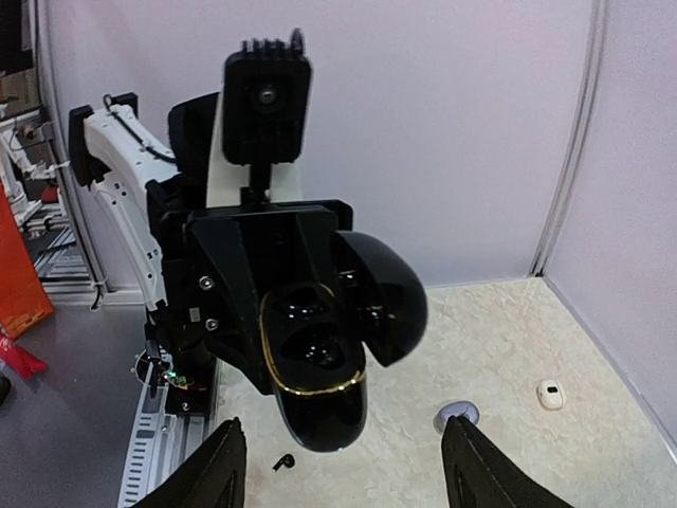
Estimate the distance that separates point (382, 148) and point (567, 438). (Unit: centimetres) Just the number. 57.4
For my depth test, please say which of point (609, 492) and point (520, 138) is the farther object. point (520, 138)
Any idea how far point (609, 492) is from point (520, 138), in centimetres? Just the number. 65.2
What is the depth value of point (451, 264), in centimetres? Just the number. 78.4
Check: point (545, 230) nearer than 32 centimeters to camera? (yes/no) no
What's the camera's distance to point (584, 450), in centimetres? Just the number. 40.1
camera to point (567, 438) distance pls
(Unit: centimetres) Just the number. 42.2
